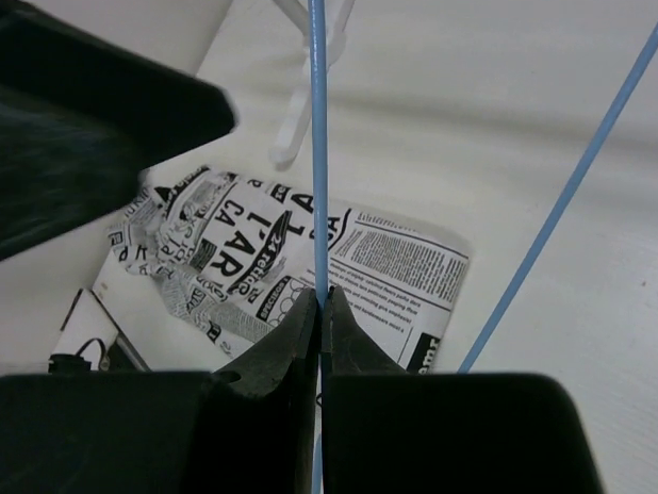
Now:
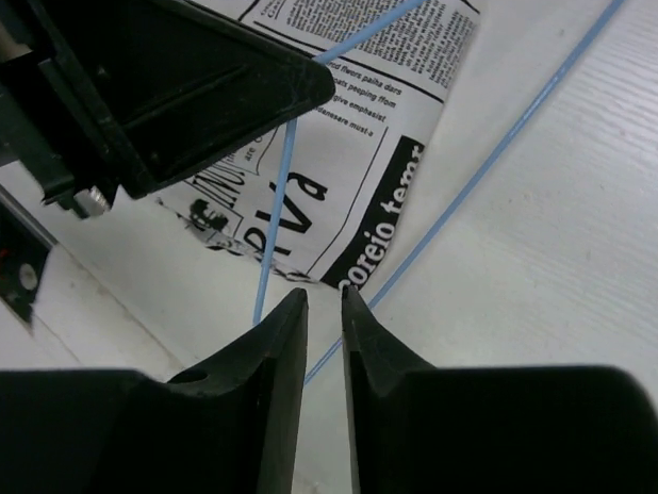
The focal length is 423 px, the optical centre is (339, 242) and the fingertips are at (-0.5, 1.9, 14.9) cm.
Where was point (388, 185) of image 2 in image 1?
[414, 365]
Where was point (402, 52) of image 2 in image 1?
[420, 281]
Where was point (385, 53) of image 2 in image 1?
[410, 281]
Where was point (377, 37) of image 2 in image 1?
[404, 272]
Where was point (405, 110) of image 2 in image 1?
[423, 316]
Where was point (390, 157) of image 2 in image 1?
[415, 346]
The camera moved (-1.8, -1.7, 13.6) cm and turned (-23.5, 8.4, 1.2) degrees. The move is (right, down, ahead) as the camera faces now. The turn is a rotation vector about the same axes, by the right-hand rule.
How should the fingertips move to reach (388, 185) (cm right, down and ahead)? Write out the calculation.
In image 1: (414, 365)
Lens distortion: small
With the camera's turn undone = (414, 365) rotated by (23.5, -8.4, -1.2) degrees = (350, 186)
Disparity in x = 350 - 388 = -38 px
Pixels from centre = 350 - 339 = 11 px
Depth = (focal length * move right - pixels from centre * move ahead) / disparity = (423 * (-1.8) - 11 * 13.6) / (-38) = (-761.4 - 149.6) / (-38) = -911 / (-38) = 24.0 cm
Right of the camera = (x - centre x) * depth / focal length = (388 - 339) * 24.0 / 423 = 2.8 cm
Down from the camera = (y - centre y) * depth / focal length = (185 - 242) * 24.0 / 423 = -3.2 cm
From the fingertips = (right, down, depth) - fingertips = (2.8, -3.2, 24.0) - (-0.5, 1.9, 14.9) = (3.3, -5.1, 9.1) cm
Between the fingers? no
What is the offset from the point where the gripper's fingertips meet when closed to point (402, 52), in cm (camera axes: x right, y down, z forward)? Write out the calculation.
In image 1: (420, 281)
Lens distortion: small
With the camera's turn undone = (420, 281) rotated by (23.5, -8.4, -1.2) degrees = (357, 102)
Disparity in y = 102 - 52 = 50 px
Pixels from centre = 102 - 242 = -140 px
Depth = (focal length * move down - pixels from centre * move ahead) / disparity = (423 * (-1.7) - (-140) * 13.6) / 50 = (-719.1 - (-1904)) / 50 = 1184.9 / 50 = 23.7 cm
Right of the camera = (x - centre x) * depth / focal length = (402 - 339) * 23.7 / 423 = 3.5 cm
Down from the camera = (y - centre y) * depth / focal length = (52 - 242) * 23.7 / 423 = -10.6 cm
From the fingertips = (right, down, depth) - fingertips = (3.5, -10.6, 23.7) - (-0.5, 1.9, 14.9) = (4.0, -12.5, 8.8) cm
Between the fingers? no
